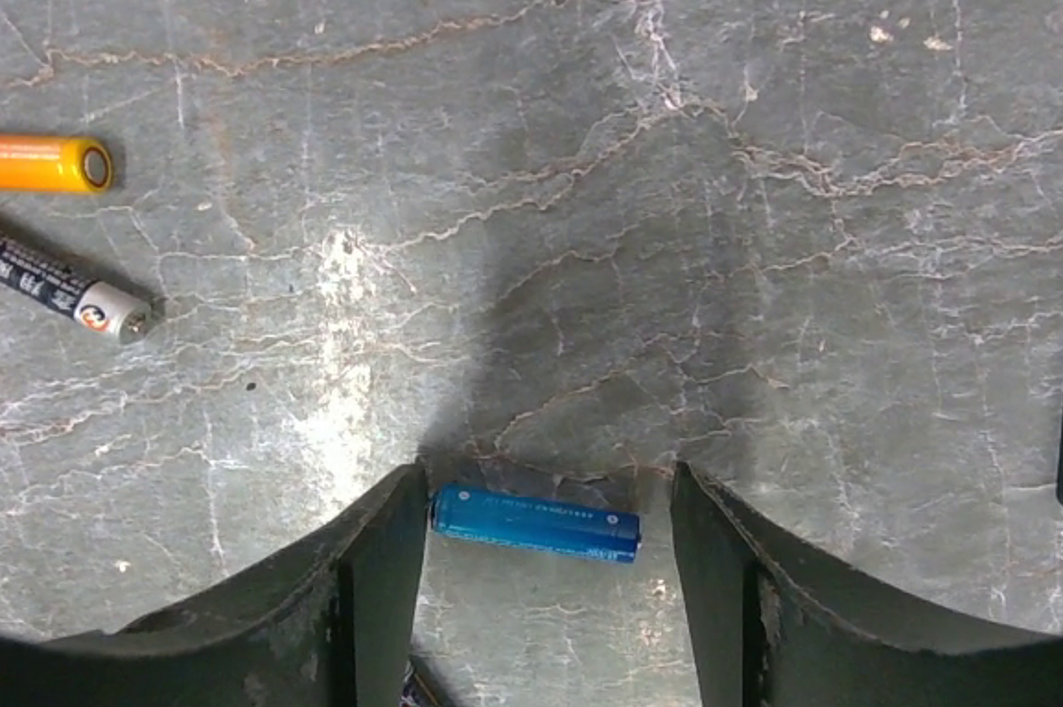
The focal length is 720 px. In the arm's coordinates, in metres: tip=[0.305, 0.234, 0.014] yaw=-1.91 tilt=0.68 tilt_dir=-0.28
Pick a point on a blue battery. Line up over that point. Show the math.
Blue battery: at (533, 520)
Going straight down, the gripper lands at: (546, 477)
Error right in the picture ≈ -0.002 m
Error up in the picture ≈ -0.008 m
Picture right, in the arm's axes = (cos(yaw), sin(yaw)) = (cos(-1.91), sin(-1.91)) = (-0.333, -0.943)
Picture up, in the arm's axes = (-sin(yaw), cos(yaw)) = (0.943, -0.333)
Move = error right × picture right + error up × picture up = -0.002 × (-0.333, -0.943) + (-0.008) × (0.943, -0.333) = (-0.007, 0.005) m
Target = tip + move = (0.305, 0.234) + (-0.007, 0.005) = (0.298, 0.239) m
Distance to move = √((-0.007)² + 0.005²) = 0.009 m
Lined up before moving (within 0.02 m)? 0.009 < 0.02, so yes
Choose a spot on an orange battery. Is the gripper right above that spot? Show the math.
Orange battery: at (35, 162)
Going straight down, the gripper lands at: (546, 477)
Error right in the picture ≈ -0.093 m
Error up in the picture ≈ 0.064 m
Picture right, in the arm's axes = (cos(yaw), sin(yaw)) = (cos(-1.91), sin(-1.91)) = (-0.333, -0.943)
Picture up, in the arm's axes = (-sin(yaw), cos(yaw)) = (0.943, -0.333)
Move = error right × picture right + error up × picture up = -0.093 × (-0.333, -0.943) + 0.064 × (0.943, -0.333) = (0.091, 0.066) m
Target = tip + move = (0.305, 0.234) + (0.091, 0.066) = (0.396, 0.300) m
Distance to move = √(0.091² + 0.066²) = 0.112 m
Lined up (within 0.02 m)? 0.112 ≥ 0.02, so no
